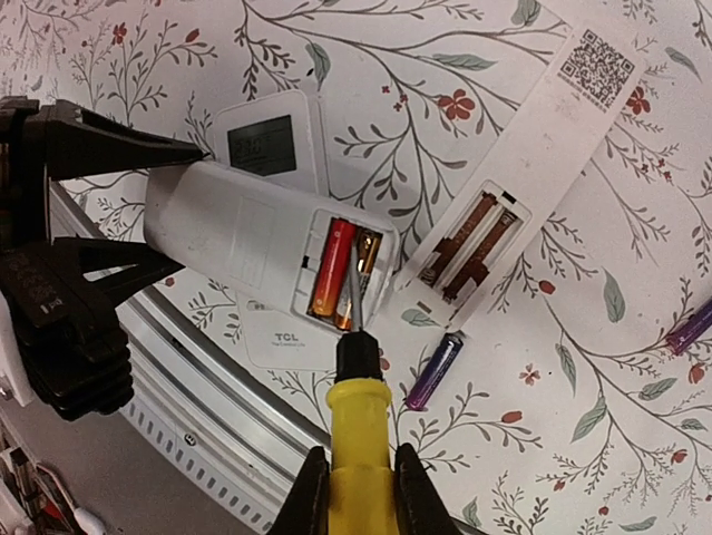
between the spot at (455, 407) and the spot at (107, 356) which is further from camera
The spot at (455, 407)
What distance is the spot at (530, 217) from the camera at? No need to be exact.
14 cm
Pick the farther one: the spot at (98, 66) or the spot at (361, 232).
The spot at (98, 66)
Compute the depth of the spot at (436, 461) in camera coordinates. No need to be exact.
19 cm
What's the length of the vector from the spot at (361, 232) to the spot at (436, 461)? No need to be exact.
14 cm
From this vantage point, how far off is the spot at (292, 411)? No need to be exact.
21 cm
